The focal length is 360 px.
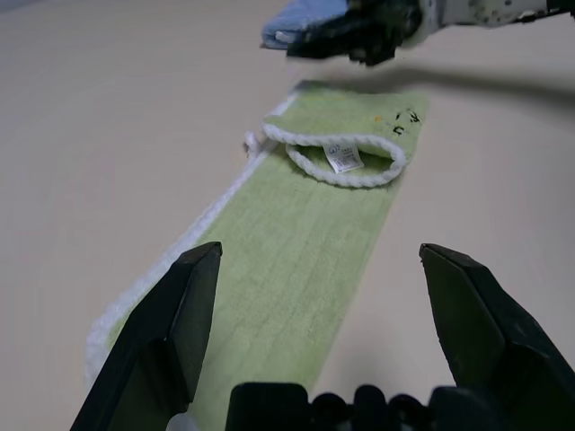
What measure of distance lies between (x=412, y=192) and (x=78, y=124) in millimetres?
314

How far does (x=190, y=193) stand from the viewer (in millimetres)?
260

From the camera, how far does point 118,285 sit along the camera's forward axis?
20.8 centimetres

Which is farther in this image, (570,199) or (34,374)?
(570,199)

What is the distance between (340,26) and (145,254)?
250mm

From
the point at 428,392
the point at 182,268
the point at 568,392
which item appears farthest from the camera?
the point at 428,392

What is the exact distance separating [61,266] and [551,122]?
399 mm

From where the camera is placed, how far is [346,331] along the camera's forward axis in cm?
18.4

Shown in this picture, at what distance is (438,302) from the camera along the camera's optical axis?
10.5 centimetres

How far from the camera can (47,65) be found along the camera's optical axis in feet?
1.474

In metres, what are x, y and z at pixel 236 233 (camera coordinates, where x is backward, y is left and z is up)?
(-0.230, 0.033, -0.010)

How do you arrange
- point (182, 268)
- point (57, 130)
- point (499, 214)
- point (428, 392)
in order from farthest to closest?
point (57, 130)
point (499, 214)
point (428, 392)
point (182, 268)

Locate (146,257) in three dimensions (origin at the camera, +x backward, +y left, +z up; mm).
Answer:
(-221, 88, -24)

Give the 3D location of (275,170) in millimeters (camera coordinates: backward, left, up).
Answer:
(-270, 9, 37)

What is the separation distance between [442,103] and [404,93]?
0.037 metres

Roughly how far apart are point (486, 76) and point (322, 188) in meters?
0.252

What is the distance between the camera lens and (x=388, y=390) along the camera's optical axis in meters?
0.163

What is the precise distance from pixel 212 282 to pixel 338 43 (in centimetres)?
28.0

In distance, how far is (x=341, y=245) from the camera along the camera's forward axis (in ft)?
0.725

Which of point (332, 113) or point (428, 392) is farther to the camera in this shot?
point (332, 113)

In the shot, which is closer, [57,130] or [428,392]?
[428,392]

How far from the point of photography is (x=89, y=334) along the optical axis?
18.8 centimetres

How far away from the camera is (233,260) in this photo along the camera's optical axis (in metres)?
0.216
